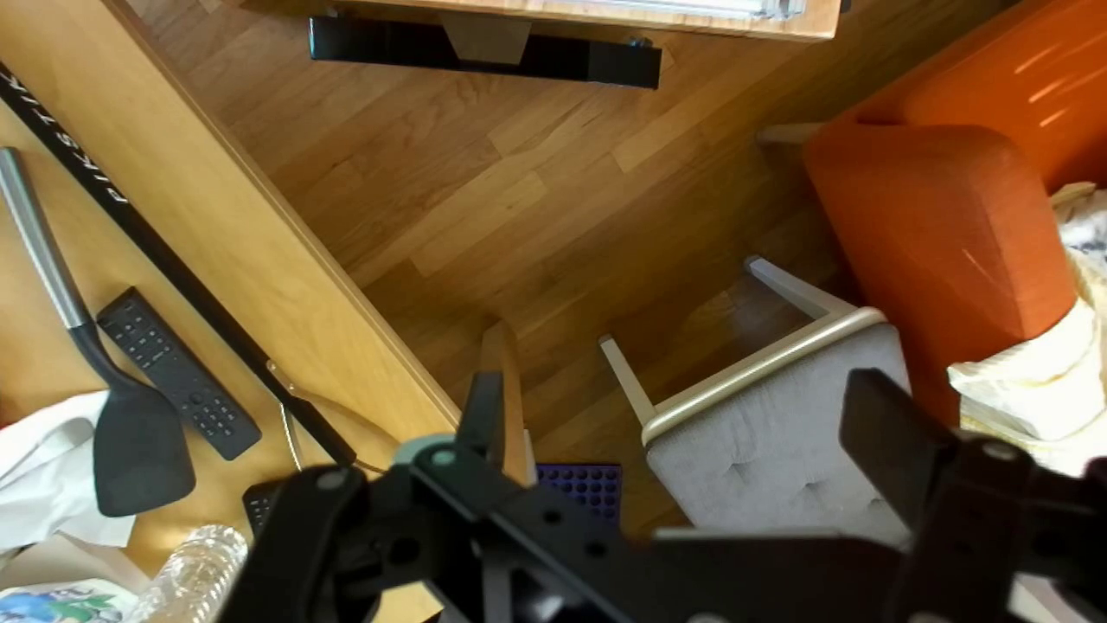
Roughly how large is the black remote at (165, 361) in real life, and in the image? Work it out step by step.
Physical span ≈ 17.9 cm
Opposite edges: (112, 302), (245, 450)
Span in the image = √((245 − 112)² + (450 − 302)²) = 199 px
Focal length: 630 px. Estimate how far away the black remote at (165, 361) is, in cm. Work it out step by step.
Depth = focal length × physical span ÷ span in the image = 630 × 17.9 ÷ 199 = 56.7 cm
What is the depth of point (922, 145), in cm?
78.8
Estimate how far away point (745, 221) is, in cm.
139.6
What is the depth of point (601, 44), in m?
1.210
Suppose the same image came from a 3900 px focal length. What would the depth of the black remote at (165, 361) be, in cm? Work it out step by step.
Depth = focal length × physical span ÷ span in the image = 3900 × 17.9 ÷ 199 = 350.8 cm
